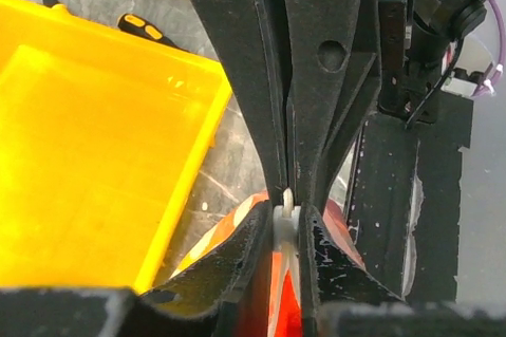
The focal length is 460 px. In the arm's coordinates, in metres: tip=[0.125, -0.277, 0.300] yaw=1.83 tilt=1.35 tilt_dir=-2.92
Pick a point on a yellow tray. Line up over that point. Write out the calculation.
Yellow tray: pixel (33, 154)
Spot straight below the gripper: (248, 322)
Gap right in the image ≈ -0.212 m
Gap up in the image ≈ 0.143 m
Image right, in the arm's axes = (cos(yaw), sin(yaw)) = (cos(1.83), sin(1.83)) = (-0.256, 0.967)
Image up, in the arm's axes = (-sin(yaw), cos(yaw)) = (-0.967, -0.256)
Move = gap right · image right + gap up · image up = -0.212 · (-0.256, 0.967) + 0.143 · (-0.967, -0.256) = (-0.084, -0.242) m
Target = tip + move = (0.125, -0.277) + (-0.084, -0.242) = (0.041, -0.519) m
Length of the move = √((-0.084)² + (-0.242)²) = 0.256 m
Lined up to begin with (within 0.02 m)? 0.256 ≥ 0.02, so no
